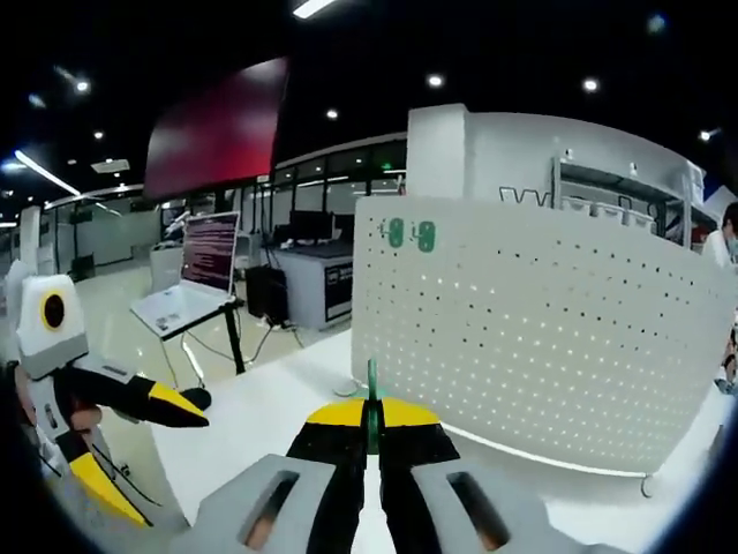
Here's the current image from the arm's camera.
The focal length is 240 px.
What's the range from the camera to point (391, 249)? 0.379 meters from the camera.
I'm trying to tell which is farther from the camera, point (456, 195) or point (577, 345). Looks like point (456, 195).
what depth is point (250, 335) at About 2.170 meters.
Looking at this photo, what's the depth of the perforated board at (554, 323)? That's 0.241 meters.
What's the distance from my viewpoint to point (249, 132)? It's about 0.431 meters away.
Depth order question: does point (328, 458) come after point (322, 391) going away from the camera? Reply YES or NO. NO
